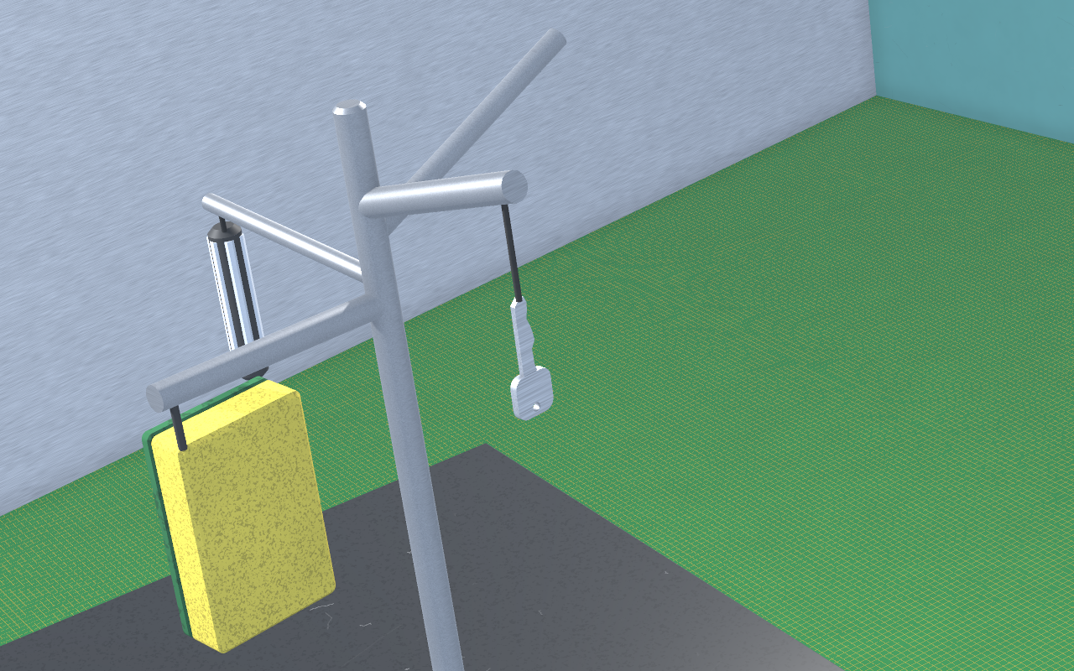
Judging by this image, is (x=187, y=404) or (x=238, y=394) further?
(x=187, y=404)

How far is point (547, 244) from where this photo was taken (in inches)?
165.21

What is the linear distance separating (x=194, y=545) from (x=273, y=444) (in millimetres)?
54

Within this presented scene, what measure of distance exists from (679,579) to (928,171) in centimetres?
279.7

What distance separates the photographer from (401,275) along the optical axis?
13.178ft

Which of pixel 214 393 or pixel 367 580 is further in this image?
pixel 214 393

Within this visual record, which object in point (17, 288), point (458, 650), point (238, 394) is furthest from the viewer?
point (17, 288)

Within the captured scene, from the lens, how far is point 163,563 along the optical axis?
3476 millimetres

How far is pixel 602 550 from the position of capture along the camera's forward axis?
161.5 centimetres

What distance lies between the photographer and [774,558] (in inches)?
129.17

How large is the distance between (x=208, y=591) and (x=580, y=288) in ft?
9.68

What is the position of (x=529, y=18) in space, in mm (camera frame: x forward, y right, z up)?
(4057, -11, 477)

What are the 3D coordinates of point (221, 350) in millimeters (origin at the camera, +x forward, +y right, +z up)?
(3831, -449, -21)

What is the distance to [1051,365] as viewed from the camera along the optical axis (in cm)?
363.6

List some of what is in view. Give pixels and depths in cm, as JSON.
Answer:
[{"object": "key", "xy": [530, 376], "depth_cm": 109.9}]

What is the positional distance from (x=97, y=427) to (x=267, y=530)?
8.621 ft

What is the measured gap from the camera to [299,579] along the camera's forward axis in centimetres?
116.3

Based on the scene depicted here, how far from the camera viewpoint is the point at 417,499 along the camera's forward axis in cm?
119.4
